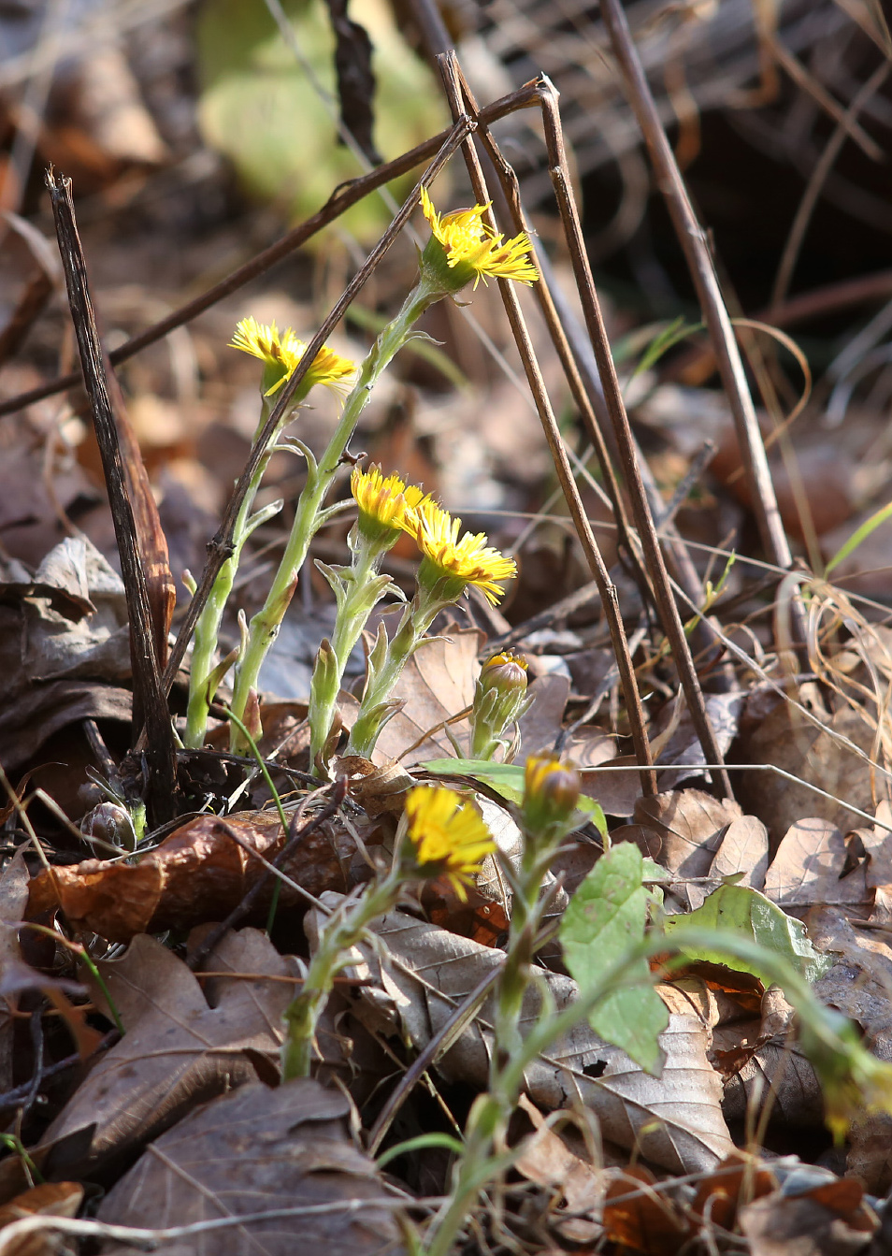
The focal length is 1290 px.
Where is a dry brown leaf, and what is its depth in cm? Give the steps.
Location: (567, 1066)
Opposite edges: (307, 923), (728, 1138)
Size in pixels = sqrt((728 - 307)^2 + (1138 - 923)^2) = 473 px
Real size: about 8.2 cm
Distance from the camera = focal length * real size / size in pixels = 1290 * 8.2 / 473 = 22.4 cm
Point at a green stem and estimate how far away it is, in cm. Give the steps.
Location: (319, 490)
Opposite edges: (233, 709), (421, 282)
Size in pixels = sqrt((421 - 233)^2 + (709 - 282)^2) = 467 px
Real size: about 9.1 cm
Distance from the camera = focal length * real size / size in pixels = 1290 * 9.1 / 467 = 25.1 cm
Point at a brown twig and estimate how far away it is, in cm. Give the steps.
Location: (563, 458)
Opposite edges: (442, 57), (654, 790)
Size in pixels = sqrt((654 - 442)^2 + (790 - 57)^2) = 763 px
Real size: about 15.5 cm
Distance from the camera = focal length * real size / size in pixels = 1290 * 15.5 / 763 = 26.2 cm
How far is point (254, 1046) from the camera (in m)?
0.215
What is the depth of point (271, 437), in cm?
24.9
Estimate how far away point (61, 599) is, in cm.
29.9
